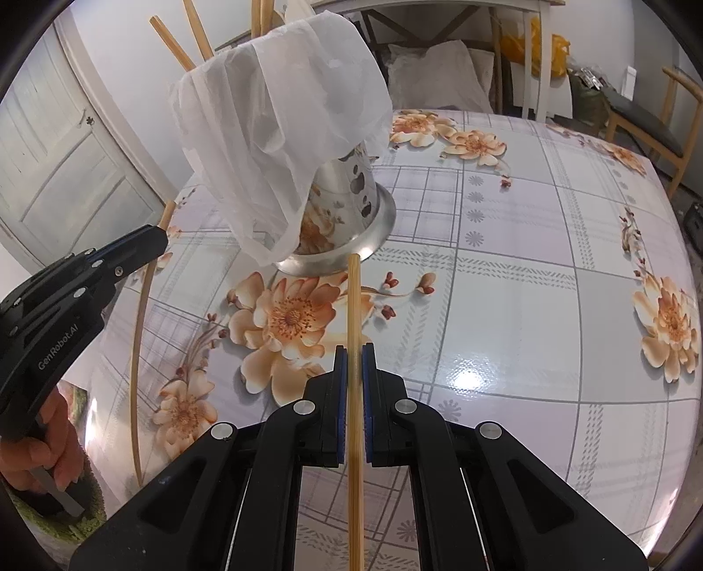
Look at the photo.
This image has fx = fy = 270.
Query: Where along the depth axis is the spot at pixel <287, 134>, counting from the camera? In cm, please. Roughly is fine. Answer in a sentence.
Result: The range from the camera to the spot at pixel <287, 134> is 10cm.
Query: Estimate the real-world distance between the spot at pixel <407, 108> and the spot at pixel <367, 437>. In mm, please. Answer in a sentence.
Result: Measured point to point, the spot at pixel <407, 108> and the spot at pixel <367, 437> are 1320mm apart.
